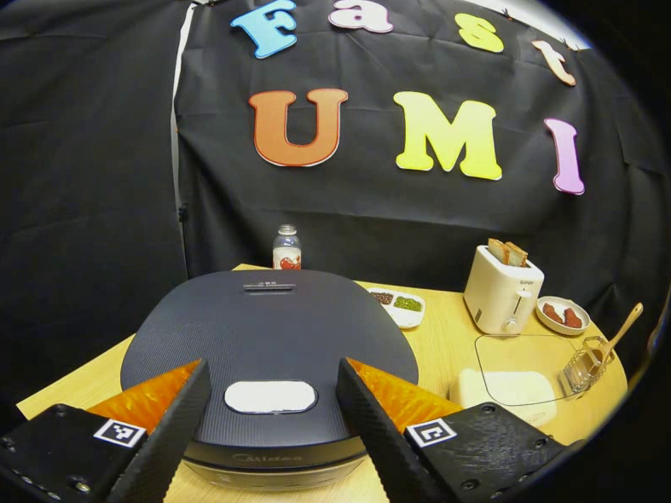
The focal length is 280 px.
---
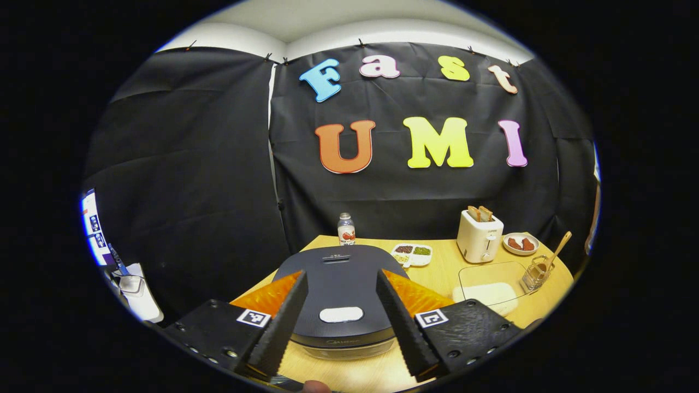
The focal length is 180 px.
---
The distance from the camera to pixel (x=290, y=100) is 87.3cm.
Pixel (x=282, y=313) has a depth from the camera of 6.9cm.
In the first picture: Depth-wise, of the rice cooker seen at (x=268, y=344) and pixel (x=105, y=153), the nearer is the rice cooker seen at (x=268, y=344).
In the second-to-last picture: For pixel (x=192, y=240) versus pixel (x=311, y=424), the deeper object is pixel (x=192, y=240).
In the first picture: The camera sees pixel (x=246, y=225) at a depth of 83.6cm.
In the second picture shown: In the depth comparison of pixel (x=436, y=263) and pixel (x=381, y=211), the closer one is pixel (x=436, y=263).
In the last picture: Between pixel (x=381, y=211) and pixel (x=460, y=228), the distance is 38.7cm.
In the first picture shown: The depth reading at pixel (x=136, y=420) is 6.1cm.
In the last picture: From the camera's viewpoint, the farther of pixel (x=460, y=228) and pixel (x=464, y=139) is pixel (x=464, y=139).
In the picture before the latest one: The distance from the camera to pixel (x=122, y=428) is 4.9cm.
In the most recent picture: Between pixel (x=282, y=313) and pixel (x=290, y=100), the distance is 114.7cm.
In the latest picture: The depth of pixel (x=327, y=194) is 89.9cm.
